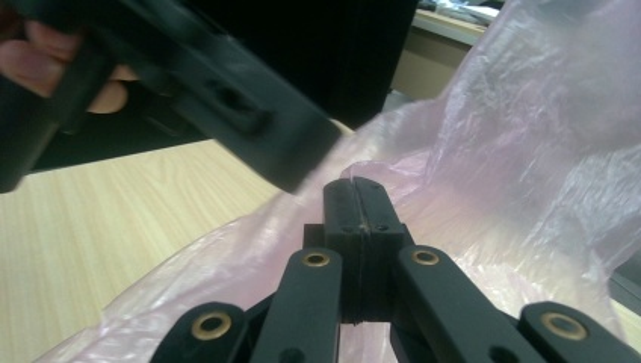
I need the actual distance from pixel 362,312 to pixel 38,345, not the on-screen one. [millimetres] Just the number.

293

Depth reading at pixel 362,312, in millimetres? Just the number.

83

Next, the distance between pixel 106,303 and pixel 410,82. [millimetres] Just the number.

1742

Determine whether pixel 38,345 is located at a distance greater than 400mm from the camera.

No.

